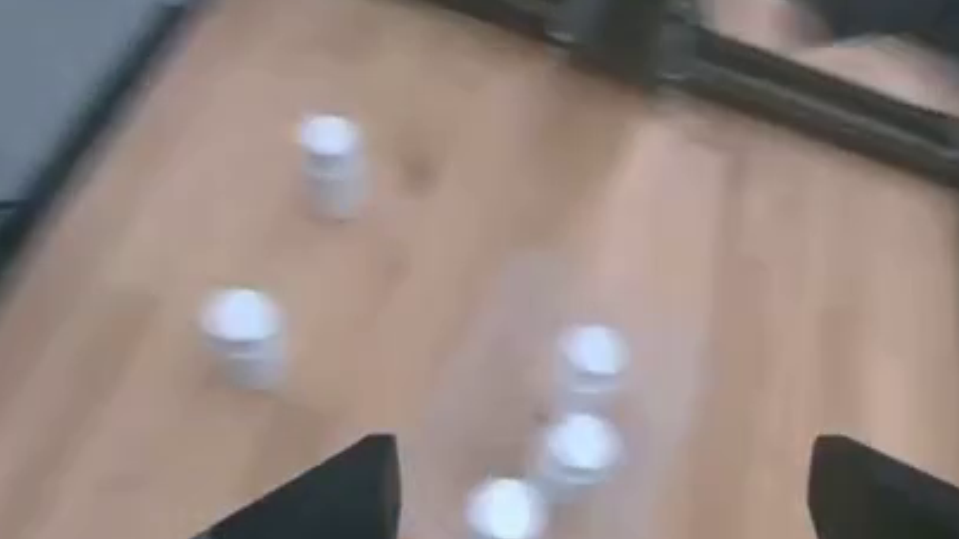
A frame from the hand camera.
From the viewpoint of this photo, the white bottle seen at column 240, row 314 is 0.450 metres away.
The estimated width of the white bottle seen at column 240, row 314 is 0.043 metres.
